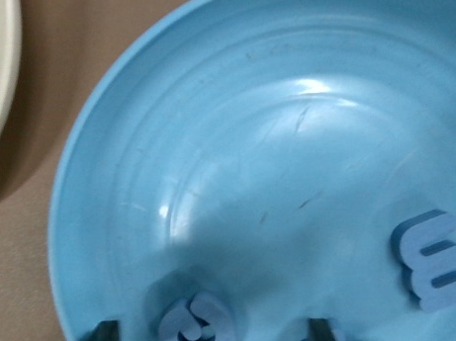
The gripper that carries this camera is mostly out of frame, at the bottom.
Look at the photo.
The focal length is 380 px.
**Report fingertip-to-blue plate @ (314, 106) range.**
Estimated at 4.0 inches.

